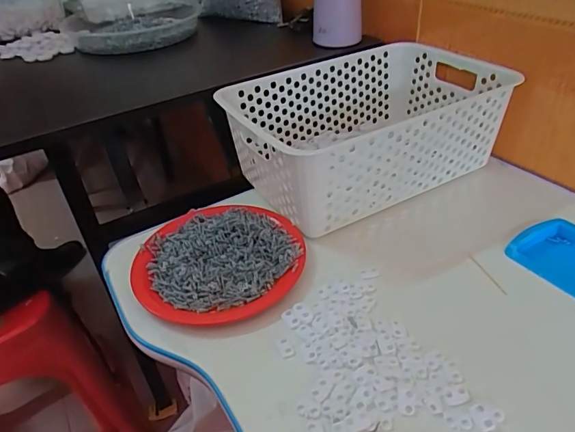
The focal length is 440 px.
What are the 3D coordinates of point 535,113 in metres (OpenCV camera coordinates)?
(0.282, -0.116, 0.504)

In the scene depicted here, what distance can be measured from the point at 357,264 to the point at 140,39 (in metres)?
0.506

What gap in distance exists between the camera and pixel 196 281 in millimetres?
420

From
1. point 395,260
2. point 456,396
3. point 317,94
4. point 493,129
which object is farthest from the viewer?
point 317,94

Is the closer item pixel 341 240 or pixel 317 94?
pixel 341 240

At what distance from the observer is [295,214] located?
0.462 m

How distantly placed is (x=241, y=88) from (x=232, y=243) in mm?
201

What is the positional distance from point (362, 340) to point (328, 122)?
35.4 centimetres

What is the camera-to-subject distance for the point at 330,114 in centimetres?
61.7

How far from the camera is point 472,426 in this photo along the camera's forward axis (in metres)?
0.299

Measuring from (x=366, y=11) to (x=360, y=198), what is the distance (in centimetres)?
36.3

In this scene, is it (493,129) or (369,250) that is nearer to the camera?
(369,250)

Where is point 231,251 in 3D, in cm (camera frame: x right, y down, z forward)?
(-5.6, 3.6, 44.9)

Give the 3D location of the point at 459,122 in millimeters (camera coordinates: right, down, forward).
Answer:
(180, -97, 465)

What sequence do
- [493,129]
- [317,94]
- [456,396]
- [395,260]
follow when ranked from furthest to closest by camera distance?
[317,94] → [493,129] → [395,260] → [456,396]

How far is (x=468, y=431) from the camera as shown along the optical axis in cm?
29.7

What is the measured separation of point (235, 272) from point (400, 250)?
16.5 centimetres

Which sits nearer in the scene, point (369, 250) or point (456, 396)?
point (456, 396)

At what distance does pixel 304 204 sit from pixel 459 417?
0.744 ft

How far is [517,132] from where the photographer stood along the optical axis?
1.725ft

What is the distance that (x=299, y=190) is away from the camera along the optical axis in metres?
0.435

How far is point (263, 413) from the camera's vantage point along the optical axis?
32.2 cm

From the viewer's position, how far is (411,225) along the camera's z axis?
0.470 meters
